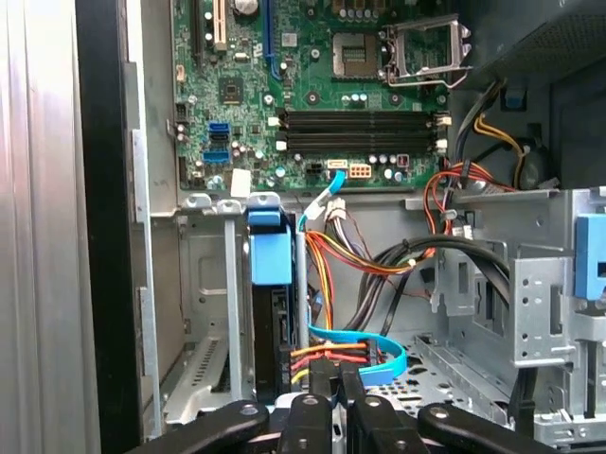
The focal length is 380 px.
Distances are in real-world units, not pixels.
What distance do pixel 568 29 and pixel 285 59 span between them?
0.700 feet

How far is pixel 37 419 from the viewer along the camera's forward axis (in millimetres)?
352

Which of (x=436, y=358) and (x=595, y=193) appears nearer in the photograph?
(x=595, y=193)

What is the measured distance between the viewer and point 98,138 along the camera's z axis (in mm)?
173

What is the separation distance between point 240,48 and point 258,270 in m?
0.23

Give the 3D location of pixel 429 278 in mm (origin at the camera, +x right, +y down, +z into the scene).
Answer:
(125, 46, 369)

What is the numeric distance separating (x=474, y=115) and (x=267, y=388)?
11.41 inches

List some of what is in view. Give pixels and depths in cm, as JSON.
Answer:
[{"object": "disk", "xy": [270, 274], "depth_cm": 20.1}]

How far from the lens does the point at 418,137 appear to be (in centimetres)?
34.5

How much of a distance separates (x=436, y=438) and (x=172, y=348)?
0.24 metres

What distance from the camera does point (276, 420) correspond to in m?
0.11

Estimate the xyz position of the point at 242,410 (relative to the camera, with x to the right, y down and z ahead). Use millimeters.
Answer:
(-17, 52, 108)

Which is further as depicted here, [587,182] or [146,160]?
[587,182]

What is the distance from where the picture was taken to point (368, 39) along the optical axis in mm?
341

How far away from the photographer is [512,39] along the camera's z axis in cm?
26.8

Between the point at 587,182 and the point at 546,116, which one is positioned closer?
the point at 587,182

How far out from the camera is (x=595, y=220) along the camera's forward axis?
198mm

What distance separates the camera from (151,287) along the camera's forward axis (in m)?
0.19
